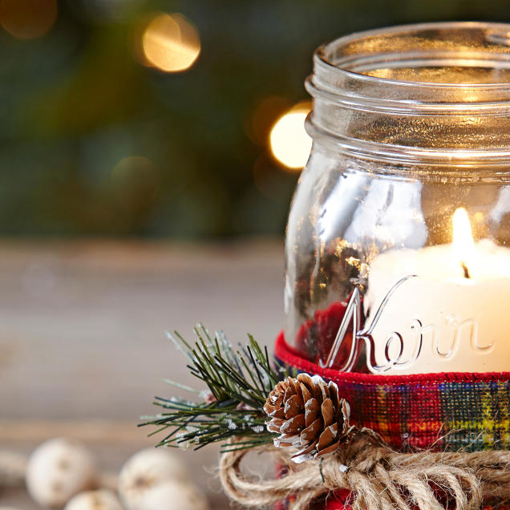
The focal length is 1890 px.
object width the small pinecone - 0.02 m
estimated 3D distance, the glass jar at (465,216) to the small pinecone at (307,416) - 0.07 m
the plaid fabric wrap depth from viewpoint - 0.50 m
